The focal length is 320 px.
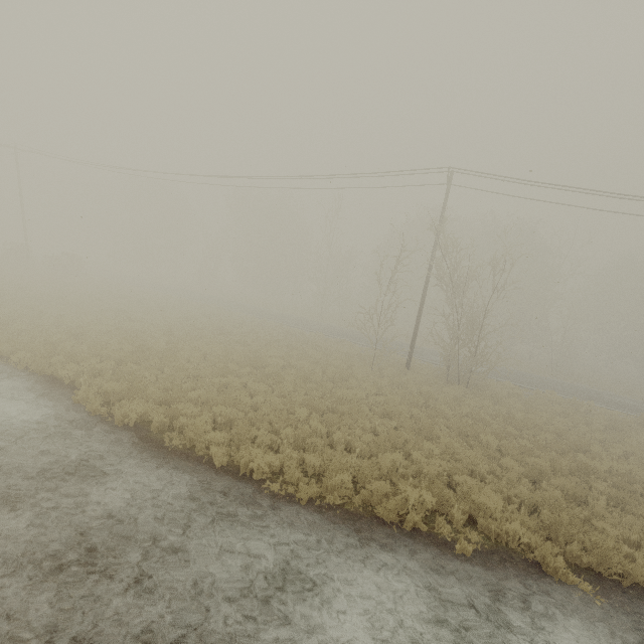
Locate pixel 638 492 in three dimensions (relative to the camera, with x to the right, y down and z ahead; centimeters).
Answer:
(1025, 552, 1043)

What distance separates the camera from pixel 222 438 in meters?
8.77

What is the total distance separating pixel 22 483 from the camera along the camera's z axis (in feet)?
21.0

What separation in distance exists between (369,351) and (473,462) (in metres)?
14.3

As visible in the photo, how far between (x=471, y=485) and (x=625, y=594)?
3147 millimetres

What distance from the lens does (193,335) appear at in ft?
62.6

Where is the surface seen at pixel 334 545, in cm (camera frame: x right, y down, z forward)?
(25, 441, 634)

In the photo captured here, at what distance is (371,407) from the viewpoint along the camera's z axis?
13.6 meters

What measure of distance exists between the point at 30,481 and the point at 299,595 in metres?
5.77

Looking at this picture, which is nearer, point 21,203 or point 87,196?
point 21,203

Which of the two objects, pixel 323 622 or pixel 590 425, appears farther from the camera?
pixel 590 425

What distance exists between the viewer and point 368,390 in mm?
15062

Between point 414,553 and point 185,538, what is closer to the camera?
point 185,538

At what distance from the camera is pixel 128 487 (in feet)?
22.4

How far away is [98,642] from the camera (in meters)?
4.14

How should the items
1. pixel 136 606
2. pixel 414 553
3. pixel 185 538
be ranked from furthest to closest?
pixel 414 553, pixel 185 538, pixel 136 606

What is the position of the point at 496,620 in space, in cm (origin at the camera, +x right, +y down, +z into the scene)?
(297, 507, 548)

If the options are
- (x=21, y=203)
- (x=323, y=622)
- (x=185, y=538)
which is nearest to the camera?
(x=323, y=622)
